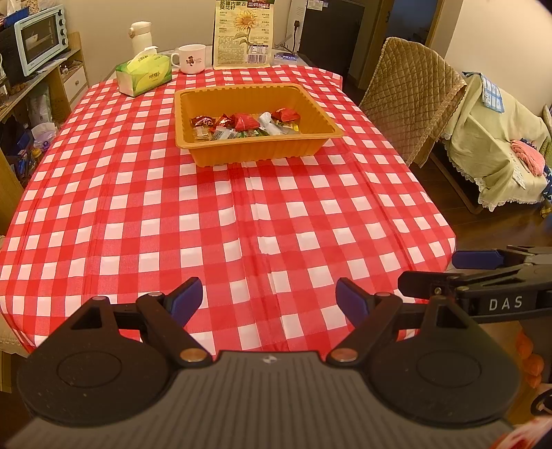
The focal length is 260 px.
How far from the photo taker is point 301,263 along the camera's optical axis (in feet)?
1.06

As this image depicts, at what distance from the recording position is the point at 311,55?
3.515 ft

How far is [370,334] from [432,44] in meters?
2.43

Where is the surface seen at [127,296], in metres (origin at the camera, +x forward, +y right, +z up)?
(0.267, -0.172, -0.094)

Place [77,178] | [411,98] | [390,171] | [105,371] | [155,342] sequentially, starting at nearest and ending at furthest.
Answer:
[105,371], [155,342], [77,178], [390,171], [411,98]

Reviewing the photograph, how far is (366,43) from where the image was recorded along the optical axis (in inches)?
91.16

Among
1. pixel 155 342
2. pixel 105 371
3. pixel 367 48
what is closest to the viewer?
pixel 105 371

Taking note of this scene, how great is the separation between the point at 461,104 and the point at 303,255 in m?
2.06

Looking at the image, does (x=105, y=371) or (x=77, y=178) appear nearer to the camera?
(x=105, y=371)

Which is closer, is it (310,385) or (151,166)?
(310,385)

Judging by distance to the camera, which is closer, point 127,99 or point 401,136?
point 127,99

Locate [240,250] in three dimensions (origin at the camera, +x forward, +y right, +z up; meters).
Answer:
(0.327, -0.037, -0.041)

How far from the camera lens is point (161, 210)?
35.4cm

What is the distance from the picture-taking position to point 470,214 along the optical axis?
1566mm

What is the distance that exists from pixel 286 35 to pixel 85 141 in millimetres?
1272

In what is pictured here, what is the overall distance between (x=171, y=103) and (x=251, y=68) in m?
0.33

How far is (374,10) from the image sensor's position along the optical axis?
76.91 inches

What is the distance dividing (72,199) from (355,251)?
0.46 meters

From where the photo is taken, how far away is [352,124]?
0.57m

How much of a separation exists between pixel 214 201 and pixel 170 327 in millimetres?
310

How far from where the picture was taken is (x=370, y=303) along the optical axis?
0.10 m

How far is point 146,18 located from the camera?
3.157ft

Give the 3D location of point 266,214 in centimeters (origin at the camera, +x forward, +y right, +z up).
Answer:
(36.7, -0.4, 0.6)
